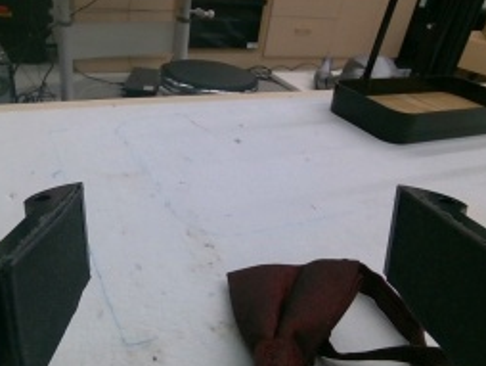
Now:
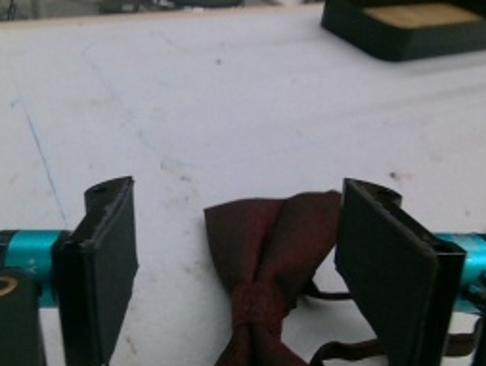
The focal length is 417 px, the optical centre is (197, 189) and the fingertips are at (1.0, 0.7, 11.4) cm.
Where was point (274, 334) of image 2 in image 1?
out of view
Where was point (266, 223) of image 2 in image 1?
[285, 286]
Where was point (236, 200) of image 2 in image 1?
[256, 265]
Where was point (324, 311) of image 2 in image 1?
out of view
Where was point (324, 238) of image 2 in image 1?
[338, 300]
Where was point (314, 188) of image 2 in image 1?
[329, 256]
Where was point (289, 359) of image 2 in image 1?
out of view
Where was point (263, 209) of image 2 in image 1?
[281, 274]
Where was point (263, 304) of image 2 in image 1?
[284, 358]
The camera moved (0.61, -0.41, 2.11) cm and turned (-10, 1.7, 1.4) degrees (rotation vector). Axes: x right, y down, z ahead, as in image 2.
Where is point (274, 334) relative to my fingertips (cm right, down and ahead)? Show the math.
Same point in image 1: out of view, so can't triangulate
Depth: about 12.2 cm
Right of the camera = (x - centre x) * depth / focal length = (274 - 197) * 12.2 / 417 = 2.3 cm
Down from the camera = (y - centre y) * depth / focal length = (334 - 189) * 12.2 / 417 = 4.2 cm
From the fingertips = (right, down, depth) - fingertips = (2.3, 4.2, 12.2) - (1.0, 0.7, 11.4) = (1.3, 3.5, 0.8) cm
Would closing now pinch that exact spot? no
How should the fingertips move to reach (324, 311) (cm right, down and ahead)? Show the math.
Same point in image 1: out of view, so can't triangulate
Depth: about 15.6 cm
Right of the camera = (x - centre x) * depth / focal length = (324 - 197) * 15.6 / 417 = 4.8 cm
Down from the camera = (y - centre y) * depth / focal length = (311 - 189) * 15.6 / 417 = 4.6 cm
From the fingertips = (right, down, depth) - fingertips = (4.8, 4.6, 15.6) - (1.0, 0.7, 11.4) = (3.8, 3.9, 4.2) cm
Would closing now pinch that exact spot? no
